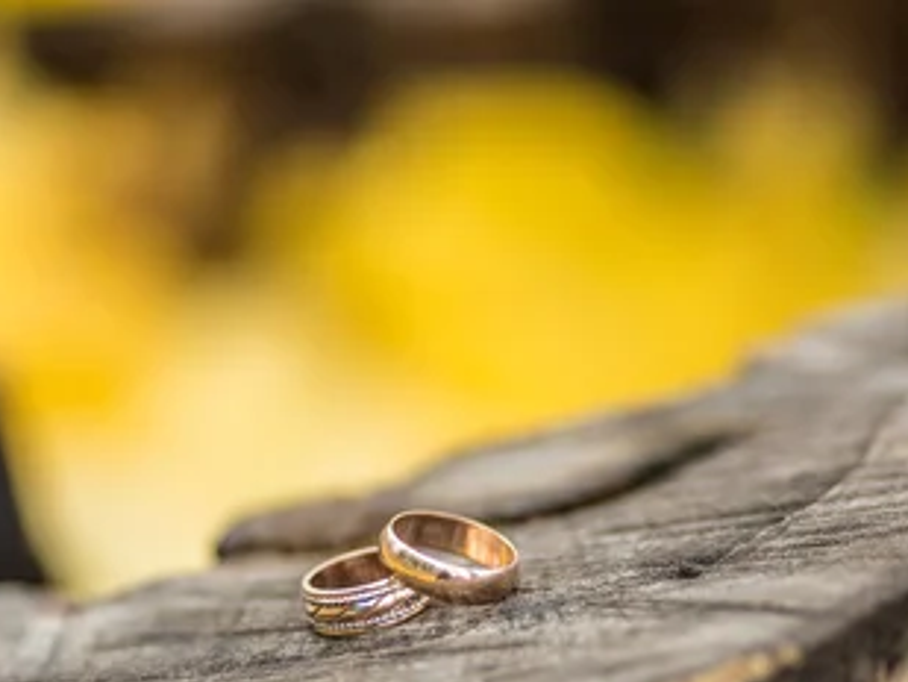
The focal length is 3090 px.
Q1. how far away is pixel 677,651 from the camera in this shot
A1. 40.4 cm

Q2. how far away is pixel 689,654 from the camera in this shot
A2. 40.2 cm

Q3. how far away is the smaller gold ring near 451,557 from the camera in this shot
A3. 47.1 cm

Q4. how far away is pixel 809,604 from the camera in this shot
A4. 41.4 cm

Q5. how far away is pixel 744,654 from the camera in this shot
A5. 40.1 cm

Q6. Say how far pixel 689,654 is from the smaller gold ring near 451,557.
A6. 7.6 cm

